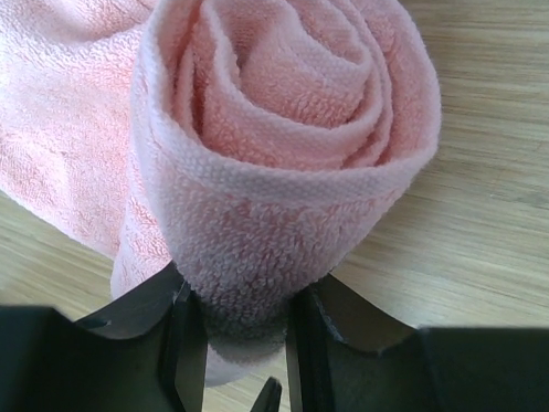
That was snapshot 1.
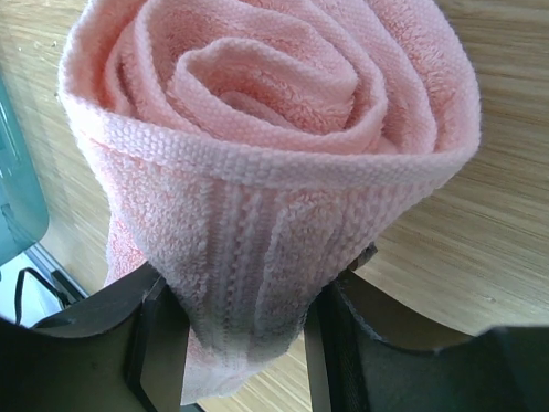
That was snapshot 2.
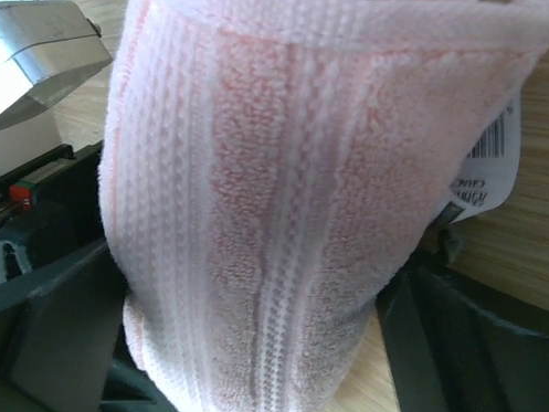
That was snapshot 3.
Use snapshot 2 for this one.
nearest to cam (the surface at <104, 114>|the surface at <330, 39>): The surface at <104, 114>
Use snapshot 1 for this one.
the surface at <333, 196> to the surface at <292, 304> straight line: 3 centimetres
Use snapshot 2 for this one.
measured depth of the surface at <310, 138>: 8 centimetres
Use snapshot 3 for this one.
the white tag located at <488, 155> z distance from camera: 11 centimetres
